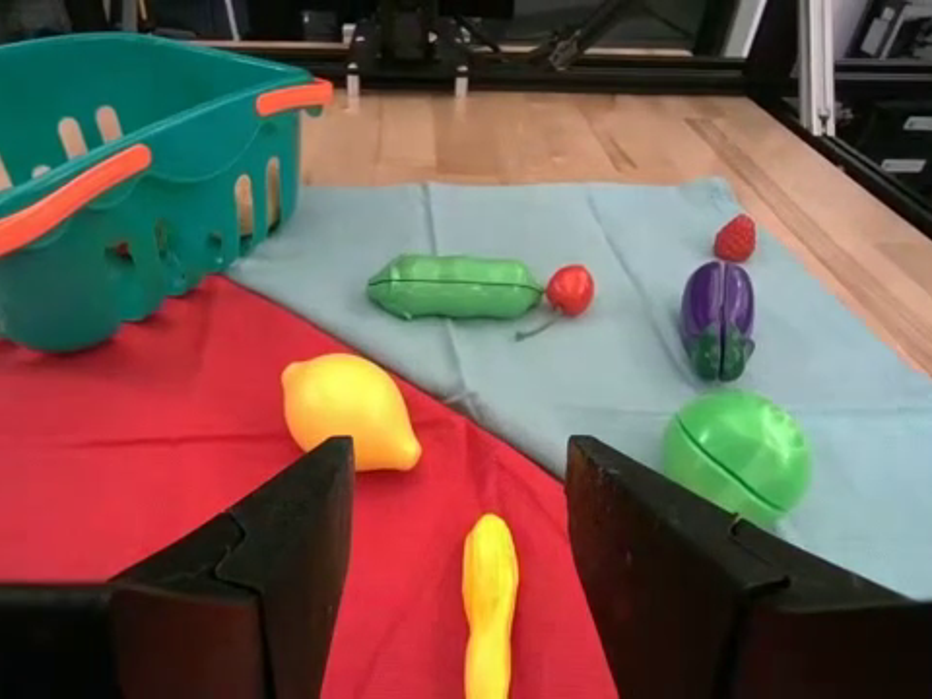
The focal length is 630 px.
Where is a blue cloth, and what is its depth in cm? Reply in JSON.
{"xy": [907, 515], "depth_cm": 23.1}
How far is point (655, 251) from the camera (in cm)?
38.3
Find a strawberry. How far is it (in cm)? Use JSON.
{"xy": [738, 233], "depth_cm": 36.8}
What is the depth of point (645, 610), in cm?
7.7
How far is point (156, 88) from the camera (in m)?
0.401
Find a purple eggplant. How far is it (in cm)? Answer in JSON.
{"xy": [717, 303], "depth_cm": 29.6}
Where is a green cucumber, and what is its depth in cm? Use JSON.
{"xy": [428, 284], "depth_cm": 31.4}
